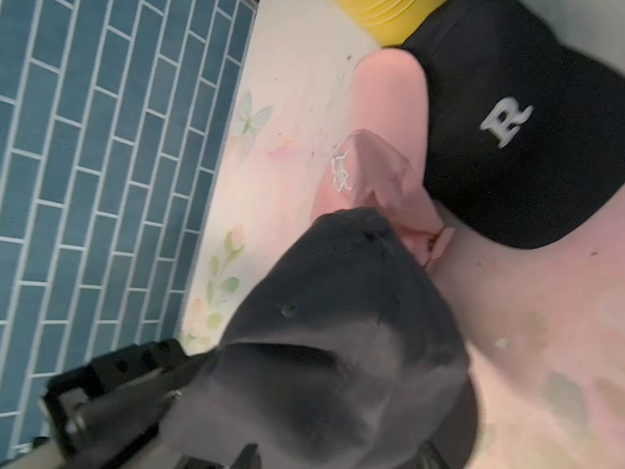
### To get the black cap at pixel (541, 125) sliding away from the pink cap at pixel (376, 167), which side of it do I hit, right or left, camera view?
left

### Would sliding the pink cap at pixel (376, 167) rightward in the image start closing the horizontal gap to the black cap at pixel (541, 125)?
yes

